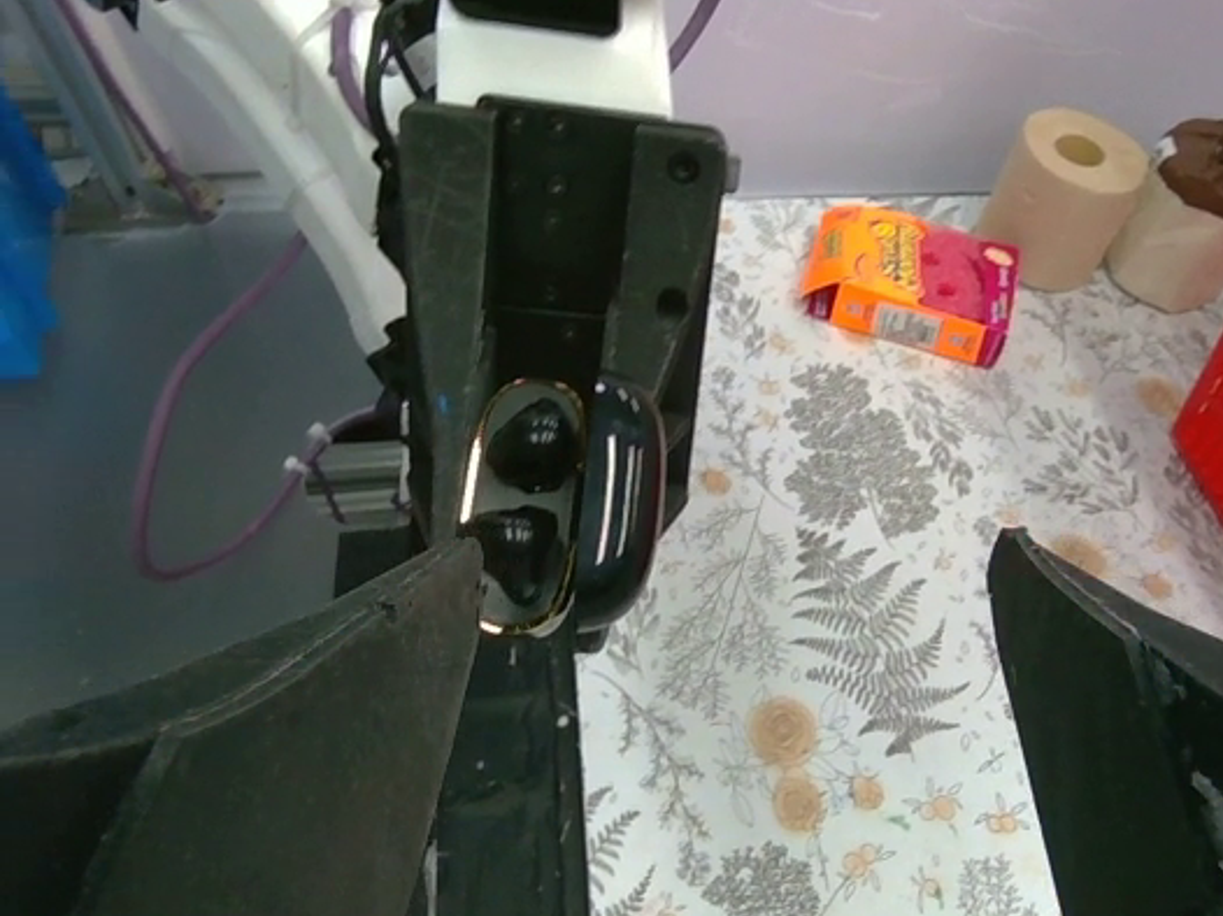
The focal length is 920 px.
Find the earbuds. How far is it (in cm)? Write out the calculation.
Pixel: (531, 433)
Edge pixels: (502, 480), (571, 424)
Apparent size = √((571 - 502)² + (480 - 424)²) = 89 px
Actual size ≈ 1.8 cm
Distance from the camera = focal length · actual size / apparent size = 920 · 1.8 / 89 = 18.6 cm
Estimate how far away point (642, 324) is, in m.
0.21
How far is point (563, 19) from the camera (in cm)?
22.1
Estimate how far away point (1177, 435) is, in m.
0.68
